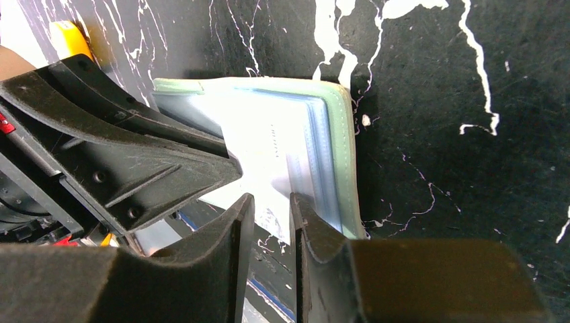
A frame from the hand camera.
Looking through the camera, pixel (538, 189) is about 9 centimeters away.
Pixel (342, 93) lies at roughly 11 centimeters from the camera.
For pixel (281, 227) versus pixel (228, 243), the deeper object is pixel (281, 227).
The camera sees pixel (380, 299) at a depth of 3 centimeters.
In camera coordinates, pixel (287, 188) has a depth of 16 centimeters.
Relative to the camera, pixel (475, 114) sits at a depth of 9 centimeters.
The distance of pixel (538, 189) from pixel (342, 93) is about 7 centimeters.
